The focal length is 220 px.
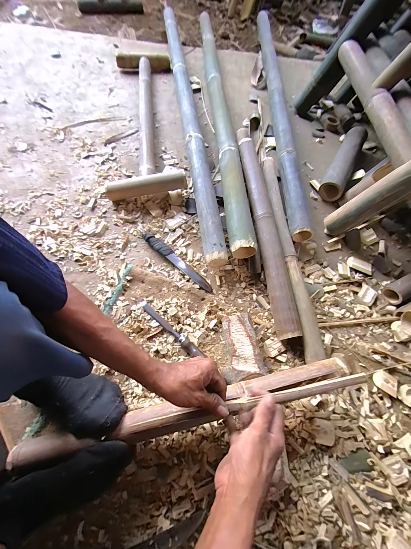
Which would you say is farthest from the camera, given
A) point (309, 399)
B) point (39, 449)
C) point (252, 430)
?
point (309, 399)

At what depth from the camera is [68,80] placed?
0.947 metres

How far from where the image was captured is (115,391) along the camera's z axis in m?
0.466

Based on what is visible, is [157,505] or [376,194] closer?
[157,505]

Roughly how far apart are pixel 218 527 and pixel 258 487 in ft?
0.191

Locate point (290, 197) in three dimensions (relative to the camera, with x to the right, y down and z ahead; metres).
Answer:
(0.259, -0.233, 0.676)

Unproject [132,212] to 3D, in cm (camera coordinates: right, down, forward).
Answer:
(-22.7, -19.2, 69.0)

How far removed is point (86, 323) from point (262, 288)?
1.469 feet

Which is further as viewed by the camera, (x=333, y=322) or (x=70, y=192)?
(x=70, y=192)

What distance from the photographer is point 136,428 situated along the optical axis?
406mm

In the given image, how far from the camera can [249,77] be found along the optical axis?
1.026 metres

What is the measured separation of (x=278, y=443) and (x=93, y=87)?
1327 mm

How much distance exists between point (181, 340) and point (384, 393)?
48.4cm

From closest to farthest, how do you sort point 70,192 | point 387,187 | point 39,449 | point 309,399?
point 39,449, point 309,399, point 387,187, point 70,192

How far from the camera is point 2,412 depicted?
464 mm

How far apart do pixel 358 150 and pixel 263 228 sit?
0.510 meters

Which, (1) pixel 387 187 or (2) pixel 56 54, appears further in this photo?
(2) pixel 56 54

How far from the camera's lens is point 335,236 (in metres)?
0.687

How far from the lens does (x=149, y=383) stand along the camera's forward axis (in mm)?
330

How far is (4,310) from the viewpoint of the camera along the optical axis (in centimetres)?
16.7

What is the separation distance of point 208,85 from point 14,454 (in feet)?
4.287

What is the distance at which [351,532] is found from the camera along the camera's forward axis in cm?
40.8

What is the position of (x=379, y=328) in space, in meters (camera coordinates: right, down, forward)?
(0.455, 0.142, 0.585)
